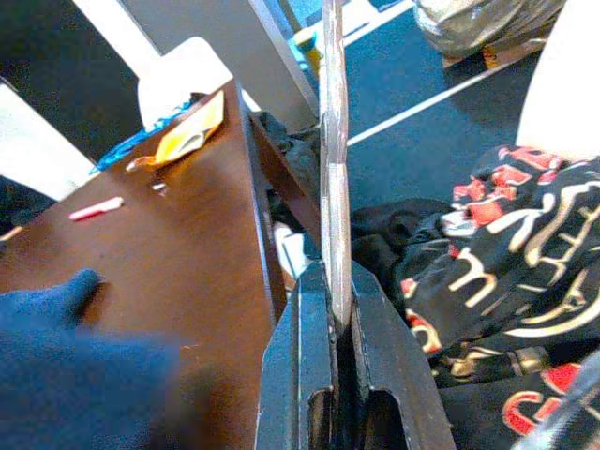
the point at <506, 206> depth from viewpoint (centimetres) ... 30.2
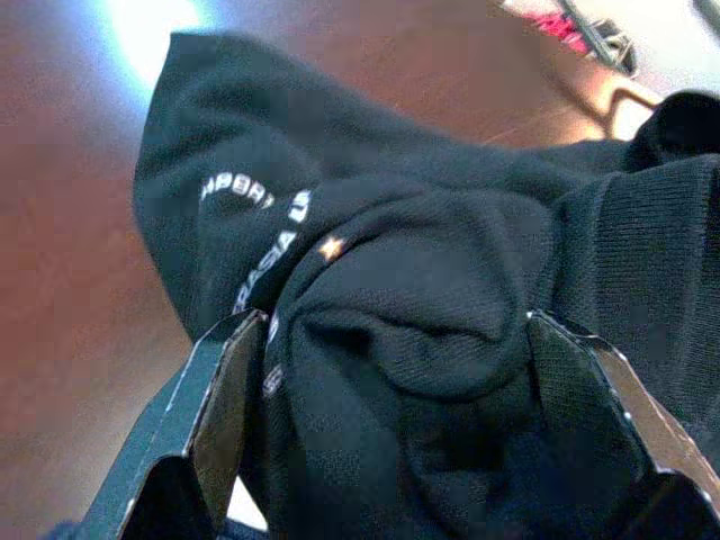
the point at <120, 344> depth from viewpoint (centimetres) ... 16.8
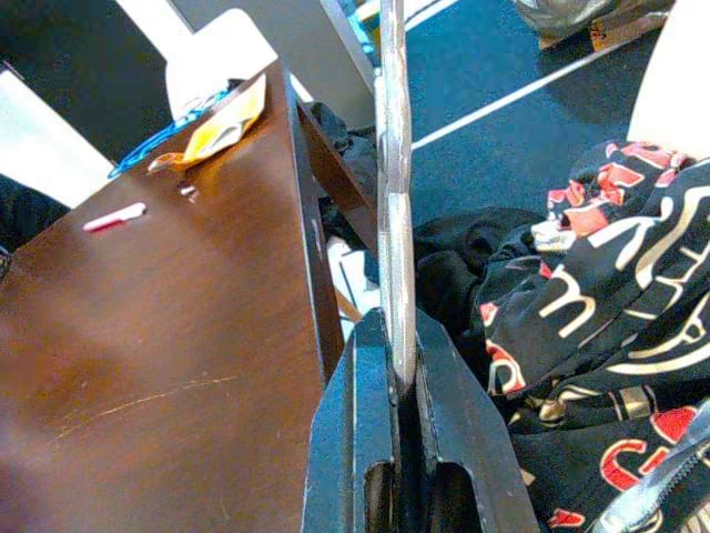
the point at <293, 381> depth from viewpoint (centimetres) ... 21.0
